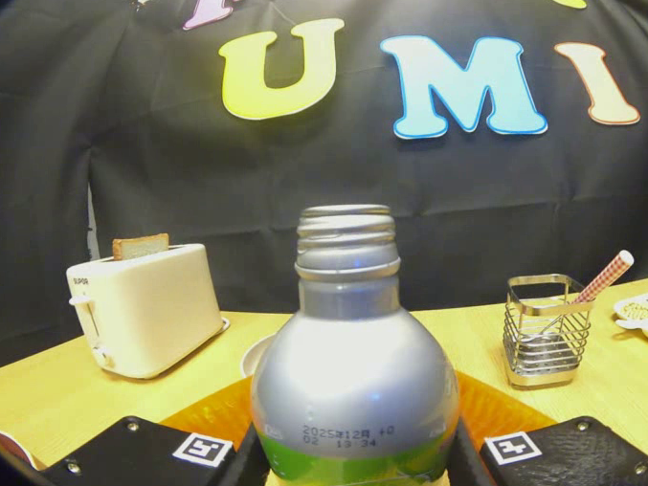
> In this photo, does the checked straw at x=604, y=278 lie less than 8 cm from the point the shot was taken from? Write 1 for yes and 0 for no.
0
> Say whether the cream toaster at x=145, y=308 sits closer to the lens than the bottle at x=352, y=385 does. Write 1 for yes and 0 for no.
0
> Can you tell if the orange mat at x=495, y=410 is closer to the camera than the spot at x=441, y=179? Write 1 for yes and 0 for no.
1
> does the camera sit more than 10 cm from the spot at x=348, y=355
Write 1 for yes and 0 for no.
0
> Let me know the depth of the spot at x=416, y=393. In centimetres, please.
It's about 7.0 cm away.
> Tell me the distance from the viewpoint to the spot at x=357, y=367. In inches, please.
Looks like 2.9 in.
